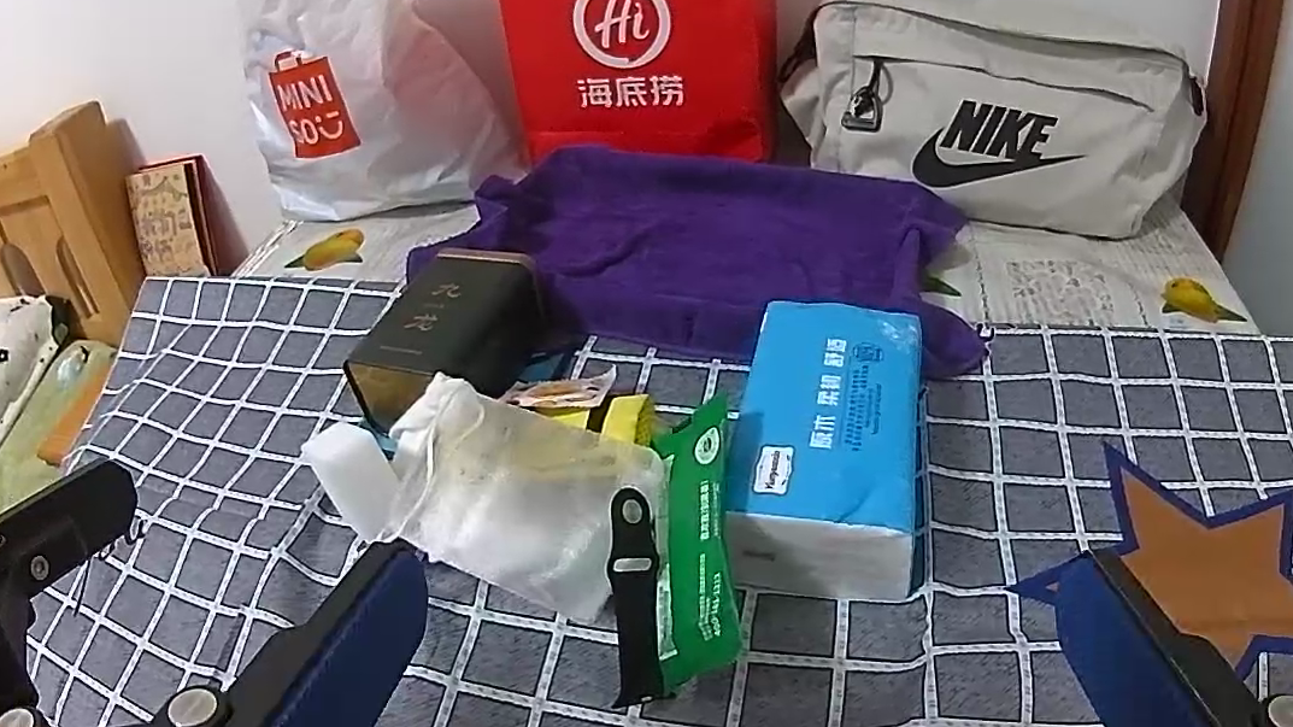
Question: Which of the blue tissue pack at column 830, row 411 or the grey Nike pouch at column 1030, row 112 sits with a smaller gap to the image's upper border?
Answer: The grey Nike pouch.

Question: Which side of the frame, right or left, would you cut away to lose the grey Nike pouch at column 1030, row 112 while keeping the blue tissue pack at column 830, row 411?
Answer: Right.

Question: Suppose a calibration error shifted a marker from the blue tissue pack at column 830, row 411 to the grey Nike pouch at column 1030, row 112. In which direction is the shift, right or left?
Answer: Right.

